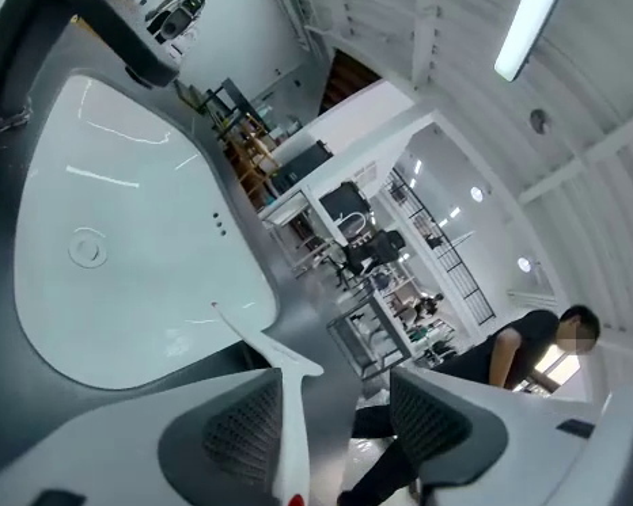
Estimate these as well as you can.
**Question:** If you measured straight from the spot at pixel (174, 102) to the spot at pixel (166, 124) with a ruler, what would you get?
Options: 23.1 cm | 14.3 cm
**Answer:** 14.3 cm

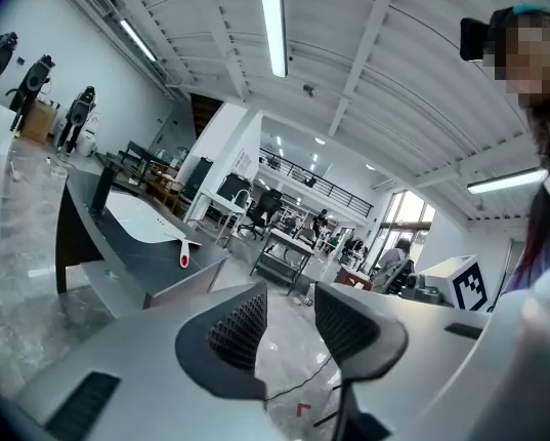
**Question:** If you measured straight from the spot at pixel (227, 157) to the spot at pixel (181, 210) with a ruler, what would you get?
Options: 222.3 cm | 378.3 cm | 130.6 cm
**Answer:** 130.6 cm

